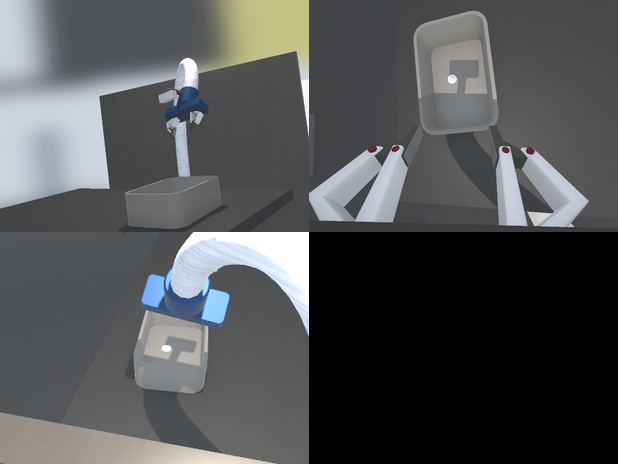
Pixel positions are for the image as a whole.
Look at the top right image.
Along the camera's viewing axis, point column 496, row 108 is 21.2 cm out.
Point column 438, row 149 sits 30.3 cm from the camera.
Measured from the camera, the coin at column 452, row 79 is 30.1 cm away.
